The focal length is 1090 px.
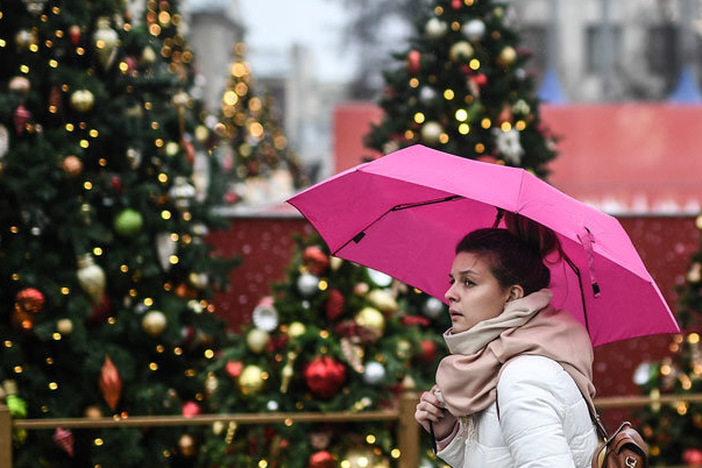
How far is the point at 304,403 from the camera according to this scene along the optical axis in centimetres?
581

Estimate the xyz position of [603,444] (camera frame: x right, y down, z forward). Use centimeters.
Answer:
(64, 53, 277)

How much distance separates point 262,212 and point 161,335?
2738mm

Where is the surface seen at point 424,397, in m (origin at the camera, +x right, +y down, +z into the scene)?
(0.20, 0.45, 2.99)

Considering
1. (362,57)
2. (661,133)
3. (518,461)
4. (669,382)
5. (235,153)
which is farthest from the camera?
(362,57)

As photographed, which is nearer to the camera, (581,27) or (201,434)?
(201,434)

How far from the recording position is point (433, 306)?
24.6 ft

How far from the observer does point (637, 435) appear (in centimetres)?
271

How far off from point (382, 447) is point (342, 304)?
31.2 inches

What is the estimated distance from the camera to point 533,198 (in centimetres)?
273

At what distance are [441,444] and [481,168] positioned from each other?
2.49 ft

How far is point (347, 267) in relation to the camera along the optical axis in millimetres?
5996

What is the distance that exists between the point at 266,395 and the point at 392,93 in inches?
128

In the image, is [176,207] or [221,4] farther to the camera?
[221,4]

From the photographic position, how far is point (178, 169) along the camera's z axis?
701 centimetres

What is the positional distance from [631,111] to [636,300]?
1374 centimetres

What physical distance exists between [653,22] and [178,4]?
108ft

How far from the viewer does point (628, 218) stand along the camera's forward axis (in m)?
8.62

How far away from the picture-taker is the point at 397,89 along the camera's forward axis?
27.2 feet

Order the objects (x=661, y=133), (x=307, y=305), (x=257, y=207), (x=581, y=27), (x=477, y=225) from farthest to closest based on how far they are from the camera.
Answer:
(x=581, y=27), (x=661, y=133), (x=257, y=207), (x=307, y=305), (x=477, y=225)

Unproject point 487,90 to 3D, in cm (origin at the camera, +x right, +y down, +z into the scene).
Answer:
(100, -105, 804)

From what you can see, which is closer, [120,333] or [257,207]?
[120,333]

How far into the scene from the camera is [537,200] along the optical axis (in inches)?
108
